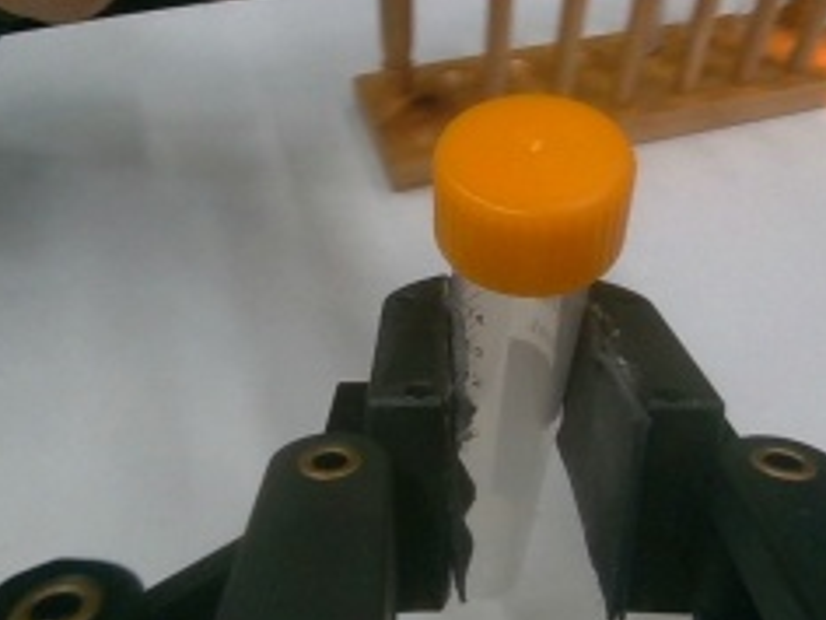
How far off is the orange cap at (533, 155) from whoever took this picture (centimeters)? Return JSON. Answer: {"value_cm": 6.5}
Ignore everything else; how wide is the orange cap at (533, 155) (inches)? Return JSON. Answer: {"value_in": 0.6}
